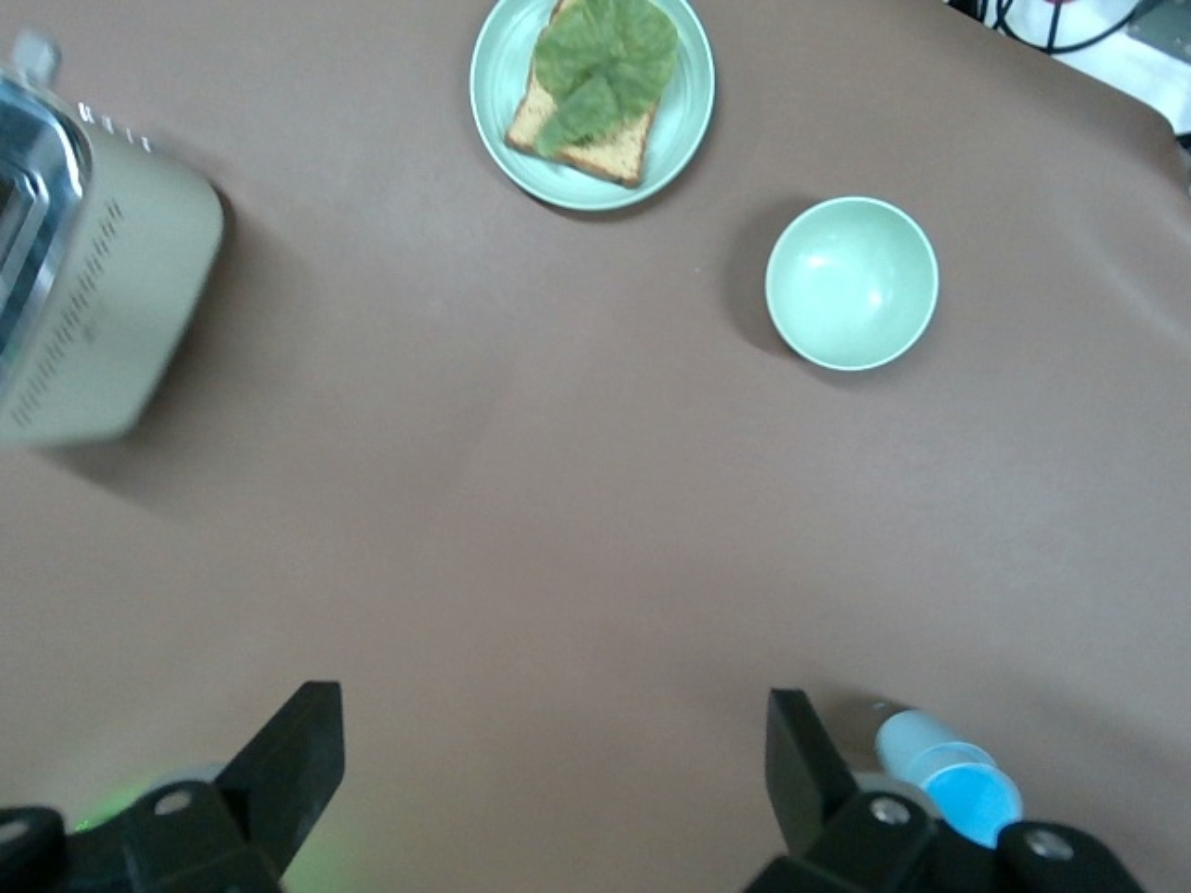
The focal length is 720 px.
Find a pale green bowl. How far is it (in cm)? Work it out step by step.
Position in the image: (853, 268)
Opposite edges: (852, 198), (852, 369)
Size in pixels = 369 − 198 = 171 px
Actual size ≈ 13.5 cm
Depth = focal length × actual size ÷ size in pixels = 720 × 13.5 ÷ 171 = 56.8 cm
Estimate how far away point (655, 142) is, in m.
0.597
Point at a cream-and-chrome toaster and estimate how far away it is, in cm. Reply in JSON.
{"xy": [108, 224], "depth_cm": 48.0}
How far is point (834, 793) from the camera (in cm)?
11.4
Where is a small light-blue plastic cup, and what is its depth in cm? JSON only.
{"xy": [920, 752], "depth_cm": 57.7}
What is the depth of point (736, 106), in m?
0.603
